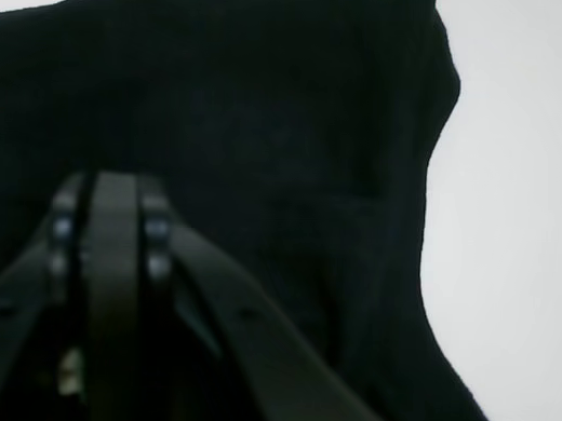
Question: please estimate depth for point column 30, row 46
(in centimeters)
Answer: ~17.3 centimeters

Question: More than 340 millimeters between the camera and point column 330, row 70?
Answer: No

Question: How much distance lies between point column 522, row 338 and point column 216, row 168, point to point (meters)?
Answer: ~0.117 meters

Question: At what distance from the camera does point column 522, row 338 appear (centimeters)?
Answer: ~21.8 centimeters

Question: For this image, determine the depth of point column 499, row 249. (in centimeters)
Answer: ~22.2 centimeters

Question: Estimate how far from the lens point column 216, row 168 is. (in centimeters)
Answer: ~18.1 centimeters

